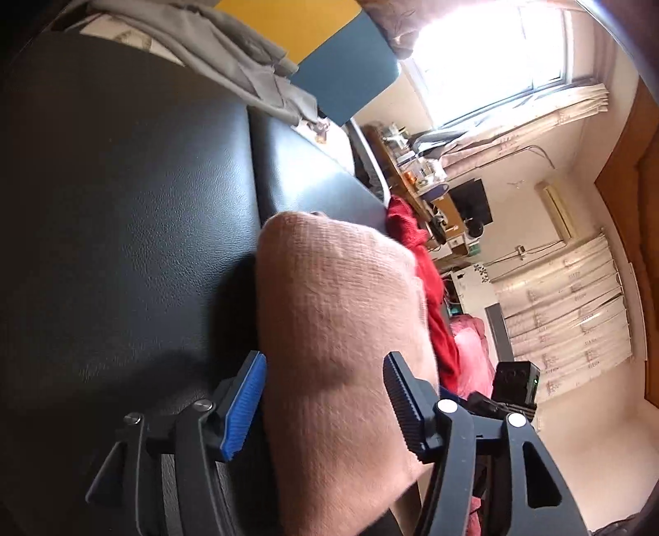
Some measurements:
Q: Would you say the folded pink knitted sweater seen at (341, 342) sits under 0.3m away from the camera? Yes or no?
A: yes
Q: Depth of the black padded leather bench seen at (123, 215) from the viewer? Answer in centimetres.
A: 12.9cm
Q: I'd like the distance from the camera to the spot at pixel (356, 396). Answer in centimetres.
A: 14.1cm
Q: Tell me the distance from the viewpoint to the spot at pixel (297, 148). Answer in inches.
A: 14.9in
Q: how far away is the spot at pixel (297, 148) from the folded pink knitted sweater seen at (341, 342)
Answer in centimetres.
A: 35.3cm
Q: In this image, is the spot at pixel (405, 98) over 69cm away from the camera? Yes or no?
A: yes
